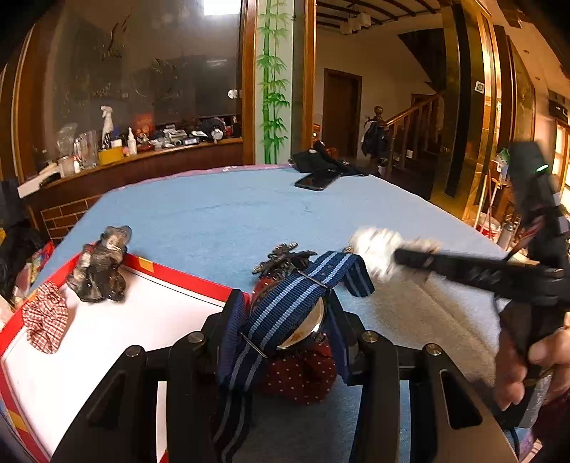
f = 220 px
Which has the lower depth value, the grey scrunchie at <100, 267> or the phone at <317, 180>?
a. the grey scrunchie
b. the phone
a.
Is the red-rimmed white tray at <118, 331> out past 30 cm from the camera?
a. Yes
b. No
b.
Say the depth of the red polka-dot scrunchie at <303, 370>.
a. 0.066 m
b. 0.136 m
b.
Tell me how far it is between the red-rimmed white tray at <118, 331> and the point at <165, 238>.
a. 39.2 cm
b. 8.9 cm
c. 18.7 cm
c.
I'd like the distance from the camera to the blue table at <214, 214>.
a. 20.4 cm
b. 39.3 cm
b.
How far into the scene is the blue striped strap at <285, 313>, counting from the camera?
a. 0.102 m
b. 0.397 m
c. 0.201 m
a.
